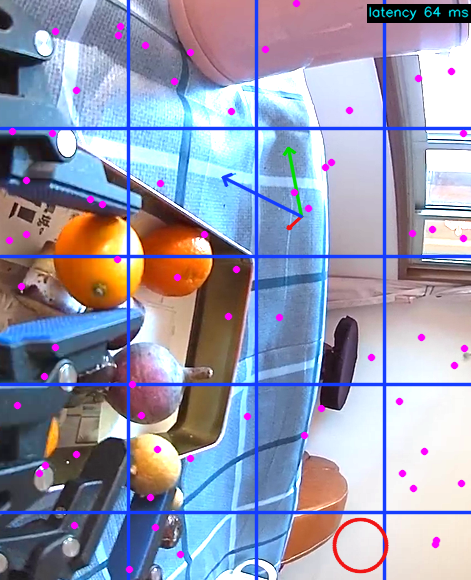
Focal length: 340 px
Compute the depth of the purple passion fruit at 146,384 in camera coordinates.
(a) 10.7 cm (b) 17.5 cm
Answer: b
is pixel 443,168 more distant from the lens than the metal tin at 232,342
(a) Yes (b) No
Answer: a
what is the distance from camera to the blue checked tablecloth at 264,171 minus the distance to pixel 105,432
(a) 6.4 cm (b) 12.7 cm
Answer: b
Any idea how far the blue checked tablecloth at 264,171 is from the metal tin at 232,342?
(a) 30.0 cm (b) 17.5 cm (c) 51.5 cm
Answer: b
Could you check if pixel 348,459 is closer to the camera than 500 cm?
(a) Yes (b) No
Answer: a
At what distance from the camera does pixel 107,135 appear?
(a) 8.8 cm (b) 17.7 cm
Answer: b
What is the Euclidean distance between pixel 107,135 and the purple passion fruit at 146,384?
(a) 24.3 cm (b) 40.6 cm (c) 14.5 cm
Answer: c
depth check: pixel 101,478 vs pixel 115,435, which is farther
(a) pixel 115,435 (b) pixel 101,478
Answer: a
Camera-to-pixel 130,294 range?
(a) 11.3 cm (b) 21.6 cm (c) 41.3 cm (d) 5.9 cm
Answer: a
